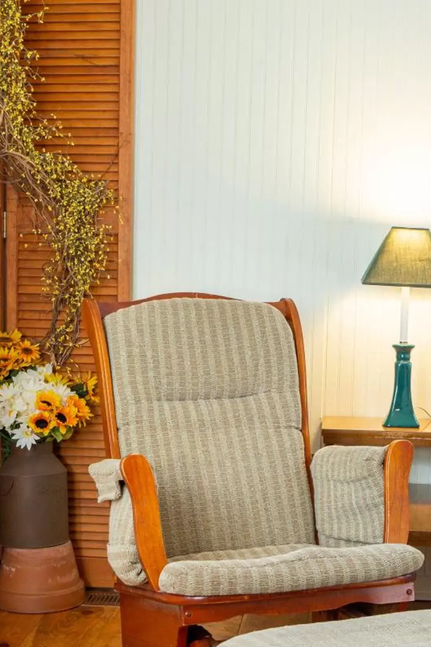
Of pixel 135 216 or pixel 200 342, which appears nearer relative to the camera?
pixel 200 342

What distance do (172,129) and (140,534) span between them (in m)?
1.70

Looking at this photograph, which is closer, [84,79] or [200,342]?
[200,342]

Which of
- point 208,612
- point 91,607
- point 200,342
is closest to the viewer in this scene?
point 208,612

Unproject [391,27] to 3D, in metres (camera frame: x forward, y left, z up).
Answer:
(3.69, -0.58, 0.96)

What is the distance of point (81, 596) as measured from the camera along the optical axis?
3.58 meters

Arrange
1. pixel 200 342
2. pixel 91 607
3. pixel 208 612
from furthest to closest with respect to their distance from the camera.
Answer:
pixel 91 607, pixel 200 342, pixel 208 612

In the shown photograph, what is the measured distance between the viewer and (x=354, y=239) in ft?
12.2

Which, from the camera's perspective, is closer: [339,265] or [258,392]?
[258,392]

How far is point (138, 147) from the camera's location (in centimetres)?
378

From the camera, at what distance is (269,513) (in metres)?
2.92

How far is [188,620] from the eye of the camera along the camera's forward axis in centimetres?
240

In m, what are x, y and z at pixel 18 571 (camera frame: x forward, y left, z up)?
(3.50, 0.61, -0.77)

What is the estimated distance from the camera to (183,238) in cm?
377

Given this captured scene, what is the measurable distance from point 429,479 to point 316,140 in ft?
3.90

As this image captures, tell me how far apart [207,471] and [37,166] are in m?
1.27

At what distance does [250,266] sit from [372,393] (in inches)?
23.2

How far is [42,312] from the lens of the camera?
3783mm

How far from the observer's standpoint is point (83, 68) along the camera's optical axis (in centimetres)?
377

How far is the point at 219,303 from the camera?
10.2 ft

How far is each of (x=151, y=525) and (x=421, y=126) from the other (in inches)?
71.3

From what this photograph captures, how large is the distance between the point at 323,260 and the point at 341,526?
1.16 meters

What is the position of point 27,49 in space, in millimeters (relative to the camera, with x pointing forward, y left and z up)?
(3750, 610, 893)
